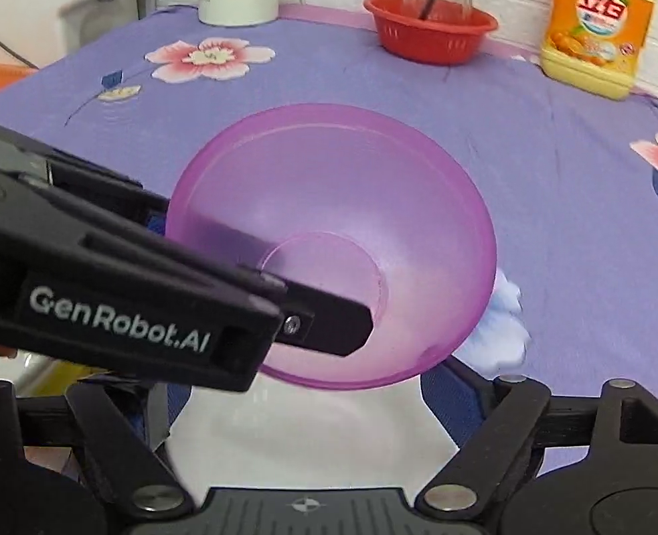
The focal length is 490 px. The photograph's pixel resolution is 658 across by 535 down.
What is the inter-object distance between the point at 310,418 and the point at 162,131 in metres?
0.309

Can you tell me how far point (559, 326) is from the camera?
286 mm

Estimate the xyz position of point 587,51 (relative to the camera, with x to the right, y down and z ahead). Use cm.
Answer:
(35.1, -28.1, 56.1)

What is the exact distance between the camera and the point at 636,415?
0.254 ft

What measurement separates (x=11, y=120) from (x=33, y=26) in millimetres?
382

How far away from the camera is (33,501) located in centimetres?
5.0

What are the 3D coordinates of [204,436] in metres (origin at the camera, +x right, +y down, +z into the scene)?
(-0.058, 0.081, 0.223)

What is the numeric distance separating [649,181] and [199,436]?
1.503 ft

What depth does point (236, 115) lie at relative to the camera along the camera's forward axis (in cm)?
45.6

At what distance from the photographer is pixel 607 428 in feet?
0.233

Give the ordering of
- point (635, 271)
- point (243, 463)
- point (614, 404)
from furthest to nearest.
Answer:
point (635, 271)
point (243, 463)
point (614, 404)

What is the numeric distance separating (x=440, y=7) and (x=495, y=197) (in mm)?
345

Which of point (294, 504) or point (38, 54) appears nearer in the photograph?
point (294, 504)

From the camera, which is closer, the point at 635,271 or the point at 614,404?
the point at 614,404

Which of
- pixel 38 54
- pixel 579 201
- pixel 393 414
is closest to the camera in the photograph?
pixel 393 414

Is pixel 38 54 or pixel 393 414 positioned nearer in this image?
pixel 393 414

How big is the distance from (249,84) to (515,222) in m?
0.320

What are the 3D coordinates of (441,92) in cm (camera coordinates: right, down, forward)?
(12.9, -19.6, 53.1)

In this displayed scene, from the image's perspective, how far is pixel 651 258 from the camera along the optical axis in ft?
1.107

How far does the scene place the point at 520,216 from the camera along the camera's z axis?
36.6 cm

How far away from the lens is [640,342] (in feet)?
0.907

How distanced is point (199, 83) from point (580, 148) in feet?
1.357

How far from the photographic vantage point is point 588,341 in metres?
0.277
